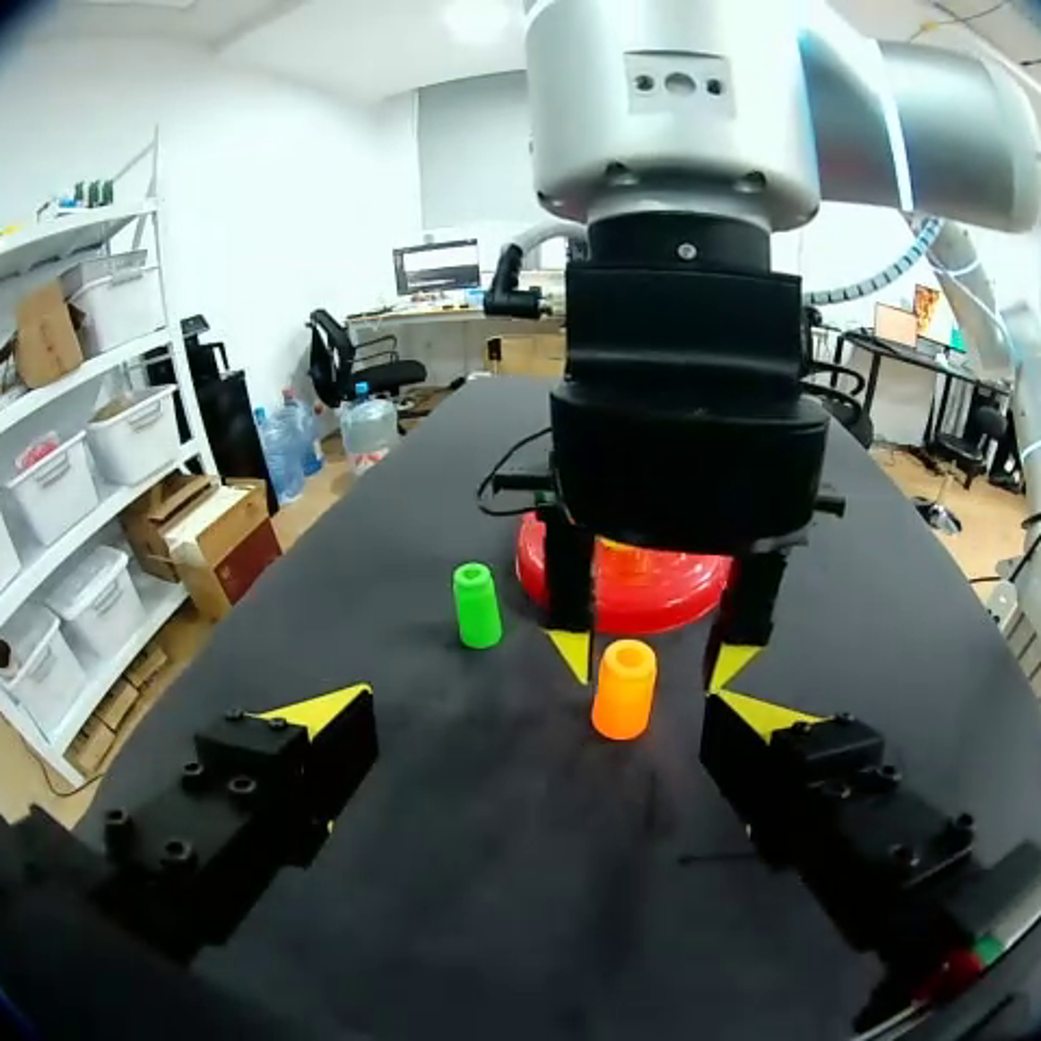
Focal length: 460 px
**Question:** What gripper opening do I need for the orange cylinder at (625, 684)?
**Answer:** Approx. 2.9 cm.

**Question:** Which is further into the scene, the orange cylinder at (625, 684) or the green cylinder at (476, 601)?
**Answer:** The green cylinder.

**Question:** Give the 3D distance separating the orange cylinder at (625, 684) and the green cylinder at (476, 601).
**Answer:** Approx. 10.9 cm.

